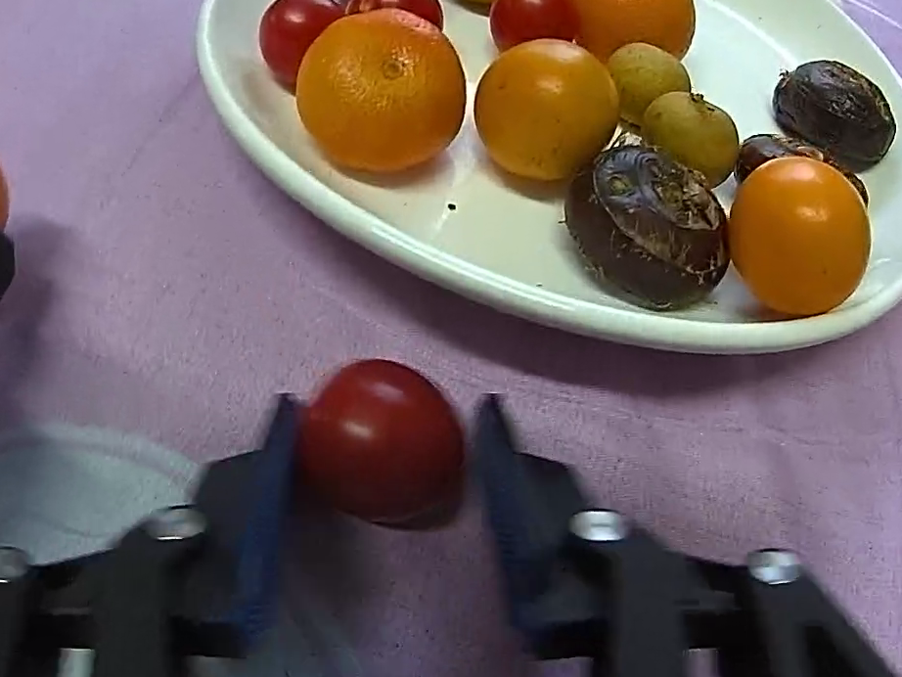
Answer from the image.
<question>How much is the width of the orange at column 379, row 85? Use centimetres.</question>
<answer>4.2 centimetres</answer>
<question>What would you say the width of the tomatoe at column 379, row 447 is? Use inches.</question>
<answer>1.2 inches</answer>
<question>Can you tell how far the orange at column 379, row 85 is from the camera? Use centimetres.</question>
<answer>13.7 centimetres</answer>
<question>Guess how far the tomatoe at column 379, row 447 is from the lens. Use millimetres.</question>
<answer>100 millimetres</answer>
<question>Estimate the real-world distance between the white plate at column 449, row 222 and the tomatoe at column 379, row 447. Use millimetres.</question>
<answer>67 millimetres</answer>
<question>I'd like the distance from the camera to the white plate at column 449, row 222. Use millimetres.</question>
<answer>150 millimetres</answer>
